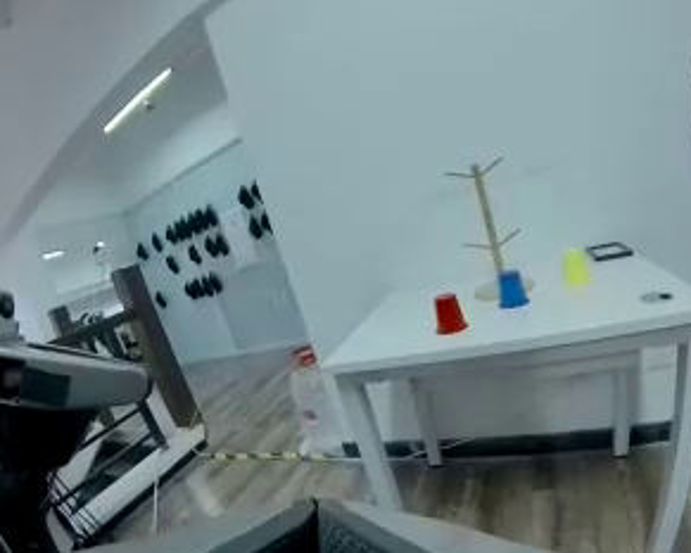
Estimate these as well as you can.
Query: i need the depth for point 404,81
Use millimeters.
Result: 1172 mm
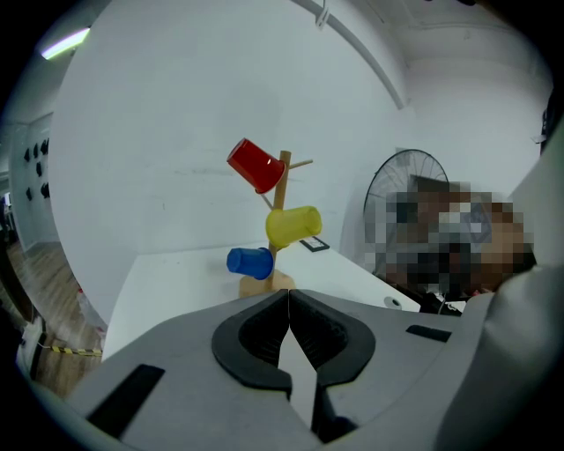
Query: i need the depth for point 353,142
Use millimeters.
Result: 700 mm
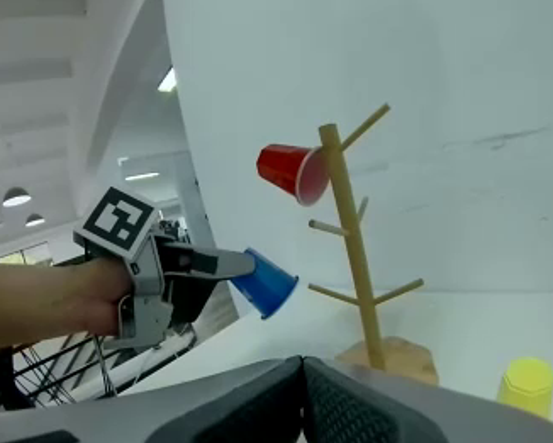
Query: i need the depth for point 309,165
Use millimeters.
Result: 280 mm
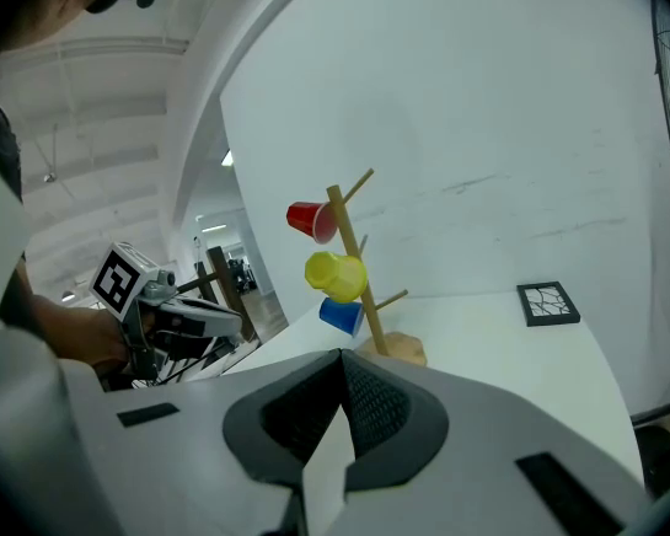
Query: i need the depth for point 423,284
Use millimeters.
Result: 517 mm
